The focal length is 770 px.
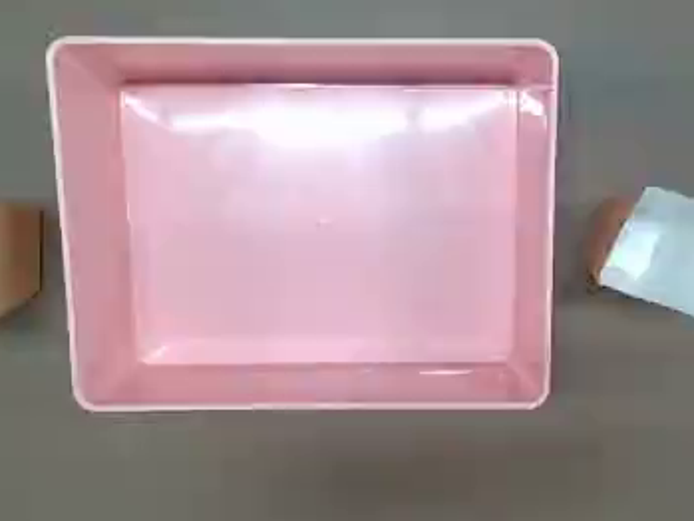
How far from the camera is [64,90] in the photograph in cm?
52.5

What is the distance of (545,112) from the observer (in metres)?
0.509

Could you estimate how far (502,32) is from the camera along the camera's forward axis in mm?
588

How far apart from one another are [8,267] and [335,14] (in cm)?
29.9

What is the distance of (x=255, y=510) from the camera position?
63.2 centimetres

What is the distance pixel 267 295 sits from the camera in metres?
0.615

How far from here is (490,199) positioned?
0.598 m

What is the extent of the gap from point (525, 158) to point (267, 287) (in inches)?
8.72

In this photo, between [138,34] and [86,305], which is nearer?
[86,305]

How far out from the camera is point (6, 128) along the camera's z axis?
618mm

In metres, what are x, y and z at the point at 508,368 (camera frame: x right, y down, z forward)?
(0.126, 0.085, 0.588)

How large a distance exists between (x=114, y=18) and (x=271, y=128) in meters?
0.139

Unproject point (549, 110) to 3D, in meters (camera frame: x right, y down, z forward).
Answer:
(0.130, -0.096, 0.494)

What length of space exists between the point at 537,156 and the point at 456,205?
86 millimetres

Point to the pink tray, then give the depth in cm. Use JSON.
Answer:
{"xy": [301, 221], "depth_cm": 60.8}

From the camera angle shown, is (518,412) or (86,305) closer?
(86,305)

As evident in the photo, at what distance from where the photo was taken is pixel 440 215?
60.1 cm
